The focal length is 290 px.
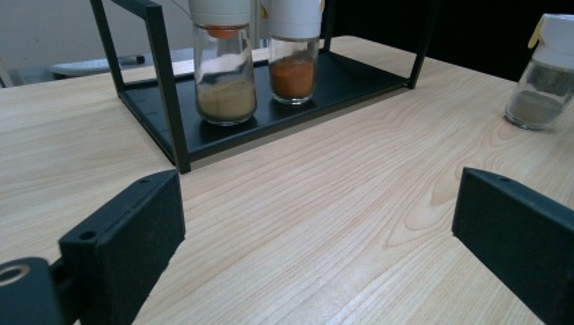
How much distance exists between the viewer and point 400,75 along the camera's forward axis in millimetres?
597

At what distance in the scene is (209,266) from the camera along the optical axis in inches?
8.29

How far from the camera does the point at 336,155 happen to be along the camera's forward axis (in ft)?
1.122

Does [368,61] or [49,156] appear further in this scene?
[368,61]

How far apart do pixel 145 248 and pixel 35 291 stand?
0.082 feet

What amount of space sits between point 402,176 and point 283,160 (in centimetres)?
13.0

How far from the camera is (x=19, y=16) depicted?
119.5cm

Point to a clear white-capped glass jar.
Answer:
[540, 75]

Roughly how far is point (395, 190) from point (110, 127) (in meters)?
0.338

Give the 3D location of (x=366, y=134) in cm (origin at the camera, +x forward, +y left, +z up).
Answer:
(38.8, -10.4, 3.7)

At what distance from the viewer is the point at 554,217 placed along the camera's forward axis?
0.067 metres

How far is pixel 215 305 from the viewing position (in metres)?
0.187

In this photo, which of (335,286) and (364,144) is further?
(364,144)

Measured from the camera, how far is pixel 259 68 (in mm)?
533

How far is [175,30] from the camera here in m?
1.551

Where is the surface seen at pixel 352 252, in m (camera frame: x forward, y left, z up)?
(0.230, -0.051, -0.070)

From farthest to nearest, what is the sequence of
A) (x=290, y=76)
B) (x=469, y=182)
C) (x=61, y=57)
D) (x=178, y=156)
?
(x=61, y=57) → (x=290, y=76) → (x=178, y=156) → (x=469, y=182)

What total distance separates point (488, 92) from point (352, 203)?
0.451 metres
